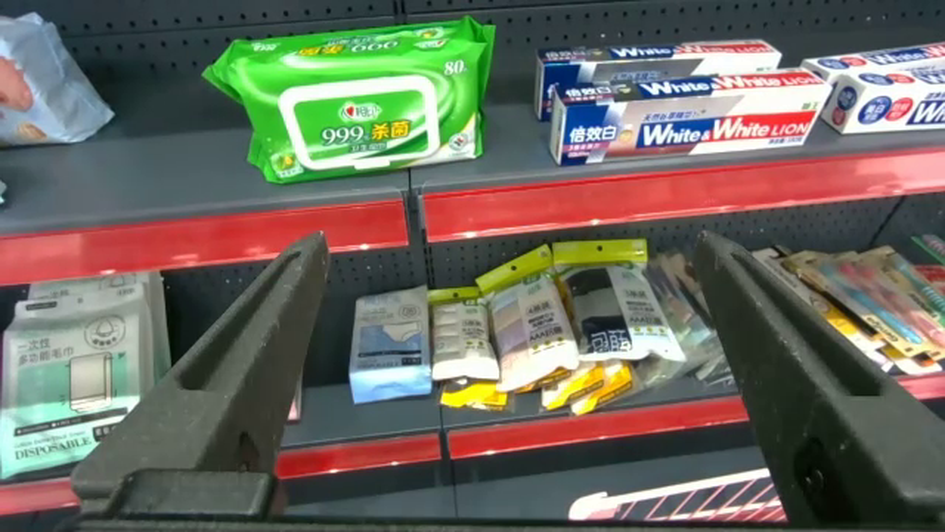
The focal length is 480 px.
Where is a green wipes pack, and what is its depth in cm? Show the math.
Location: (362, 96)
Endpoints: (246, 113), (484, 89)
Apparent size = √((484 − 246)² + (113 − 89)²) = 239 px
Real size ≈ 18.8 cm
Depth = focal length × real size / apparent size = 480 × 18.8 / 239 = 37.8 cm
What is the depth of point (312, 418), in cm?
73.8
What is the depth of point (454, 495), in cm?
93.2
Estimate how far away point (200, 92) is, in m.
0.565
